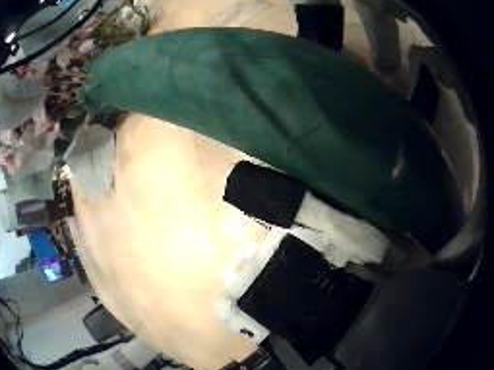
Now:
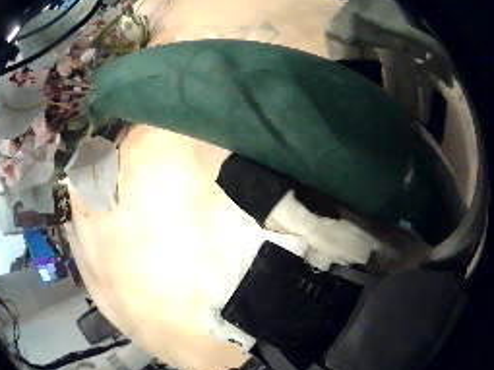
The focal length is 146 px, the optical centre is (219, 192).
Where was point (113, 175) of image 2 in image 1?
[110, 160]
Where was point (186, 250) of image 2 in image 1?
[184, 231]
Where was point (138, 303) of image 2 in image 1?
[140, 294]
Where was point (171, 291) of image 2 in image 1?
[171, 278]
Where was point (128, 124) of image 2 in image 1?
[125, 112]
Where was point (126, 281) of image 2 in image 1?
[128, 272]
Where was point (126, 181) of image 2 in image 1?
[124, 166]
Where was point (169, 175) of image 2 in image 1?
[165, 152]
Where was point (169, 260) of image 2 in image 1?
[168, 244]
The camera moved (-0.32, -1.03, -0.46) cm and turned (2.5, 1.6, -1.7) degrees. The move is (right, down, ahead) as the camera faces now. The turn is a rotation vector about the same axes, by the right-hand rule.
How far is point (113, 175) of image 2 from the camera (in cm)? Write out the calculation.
In image 1: (110, 160)
Lens distortion: too large to triangulate
Depth by eye ~ 12.3 cm
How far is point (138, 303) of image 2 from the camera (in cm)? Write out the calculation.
In image 1: (140, 294)
Lens distortion: too large to triangulate
Depth by eye ~ 14.1 cm
